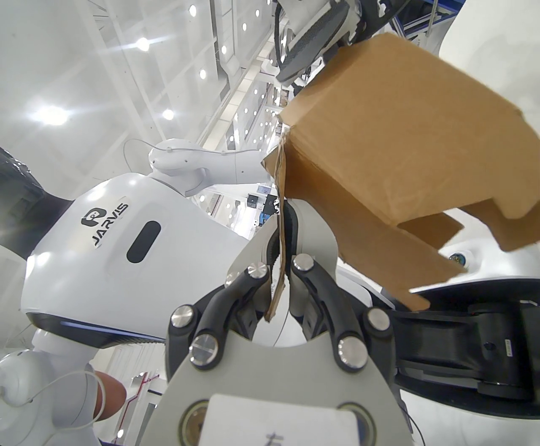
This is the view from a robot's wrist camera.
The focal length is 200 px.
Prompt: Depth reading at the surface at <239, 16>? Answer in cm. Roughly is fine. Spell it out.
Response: Five hundred nine centimetres

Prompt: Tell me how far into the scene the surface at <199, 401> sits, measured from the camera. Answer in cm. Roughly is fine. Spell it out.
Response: Five centimetres

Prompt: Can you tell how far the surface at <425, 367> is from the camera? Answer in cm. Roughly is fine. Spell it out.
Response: Fifty-seven centimetres

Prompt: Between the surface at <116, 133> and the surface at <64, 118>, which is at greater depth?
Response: The surface at <116, 133>

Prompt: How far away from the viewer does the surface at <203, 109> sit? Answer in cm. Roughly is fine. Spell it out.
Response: Five hundred fifty-one centimetres

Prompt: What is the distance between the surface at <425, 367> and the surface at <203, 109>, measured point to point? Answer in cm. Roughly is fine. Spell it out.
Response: Six hundred fifty centimetres

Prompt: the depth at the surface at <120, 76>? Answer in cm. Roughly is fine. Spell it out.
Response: Three hundred forty-two centimetres

